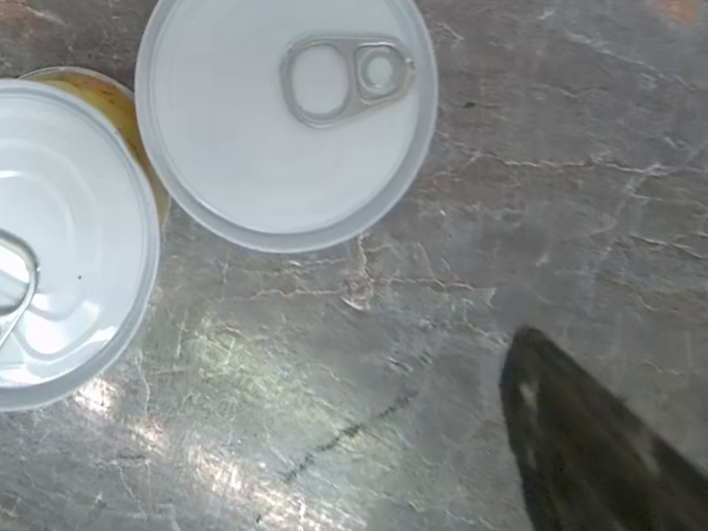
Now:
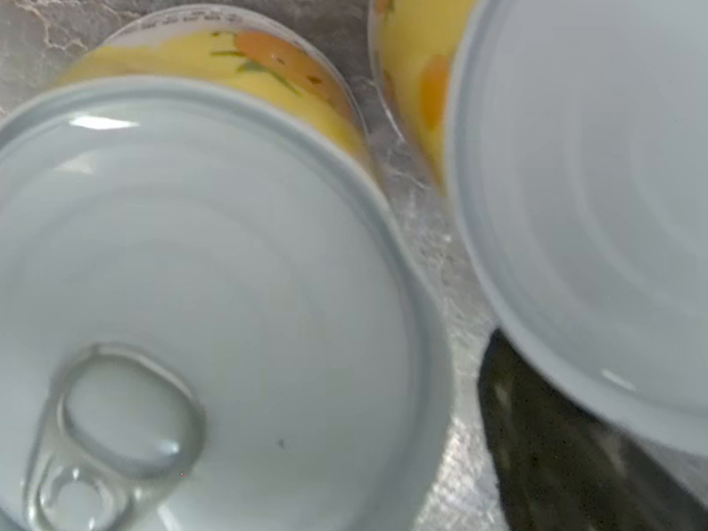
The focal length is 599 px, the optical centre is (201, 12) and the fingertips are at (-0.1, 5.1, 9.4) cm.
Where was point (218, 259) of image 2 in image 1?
[41, 179]
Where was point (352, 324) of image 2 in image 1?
[115, 205]
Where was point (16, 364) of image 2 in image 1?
out of view
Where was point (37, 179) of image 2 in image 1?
out of view
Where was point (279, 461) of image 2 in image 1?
[80, 288]
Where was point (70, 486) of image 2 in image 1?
out of view
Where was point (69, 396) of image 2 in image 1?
out of view
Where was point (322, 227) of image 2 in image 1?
[95, 156]
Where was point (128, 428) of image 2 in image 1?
out of view
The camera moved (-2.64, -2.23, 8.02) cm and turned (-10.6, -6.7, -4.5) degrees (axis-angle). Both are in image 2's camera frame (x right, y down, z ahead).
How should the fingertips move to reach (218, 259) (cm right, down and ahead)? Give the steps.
Match in image 1: (41, 179)
Lens distortion: small
Corrected for the turn = (41, 179) rotated by (10.6, 6.7, 4.5) degrees = (110, 52)
Shift in y = 52 − 259 = -207 px
Pixels from centre = 52 − 12 = 40 px
Depth = (focal length × move down − pixels from centre × move ahead) ÷ shift = (599 × (-2.23) − 40 × 8.02) ÷ (-207) = (-1335.77 − 320.8) ÷ (-207) = -1656.57 ÷ (-207) = 8.0 cm
Right of the camera ≈ 0.2 cm
Down from the camera ≈ 3.1 cm
From the fingertips = (right, down, depth) − fingertips = (0.2, 3.1, 8.0) − (-0.1, 5.1, 9.4) = (0.3, -2.0, -1.4) cm
If I closed now, would that point be between the fingertips? no
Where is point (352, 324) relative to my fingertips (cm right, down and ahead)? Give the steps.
Match in image 1: (115, 205)
Lens distortion: small
Corrected for the turn = (115, 205) rotated by (10.6, 6.7, 4.5) degrees = (178, 83)
Shift in y = 83 − 324 = -241 px
Pixels from centre = 83 − 12 = 71 px
Depth = (focal length × move down − pixels from centre × move ahead) ÷ shift = (599 × (-2.23) − 71 × 8.02) ÷ (-241) = (-1335.77 − 569.42) ÷ (-241) = -1905.19 ÷ (-241) = 7.9 cm
Right of the camera ≈ 2.0 cm
Down from the camera ≈ 3.9 cm
From the fingertips = (right, down, depth) − fingertips = (2.0, 3.9, 7.9) − (-0.1, 5.1, 9.4) = (2.1, -1.2, -1.5) cm
If I closed now, would that point be between the fingertips? maybe
